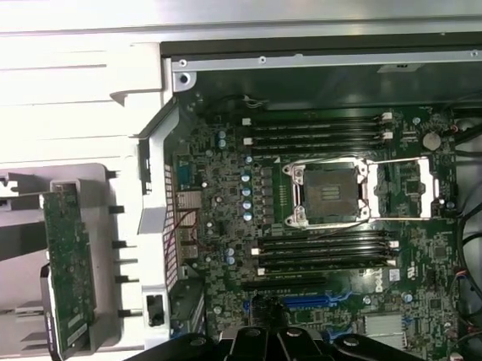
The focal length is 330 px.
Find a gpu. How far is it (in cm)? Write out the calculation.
Location: (67, 270)
Opposite edges: (67, 183), (70, 354)
Size in pixels = √((70 - 67)² + (354 - 183)²) = 171 px
Actual size ≈ 16.4 cm
Distance = focal length · actual size / size in pixels = 330 · 16.4 / 171 = 31.6 cm
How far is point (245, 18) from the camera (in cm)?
36.7
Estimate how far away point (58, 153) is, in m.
0.371
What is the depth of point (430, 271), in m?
0.365
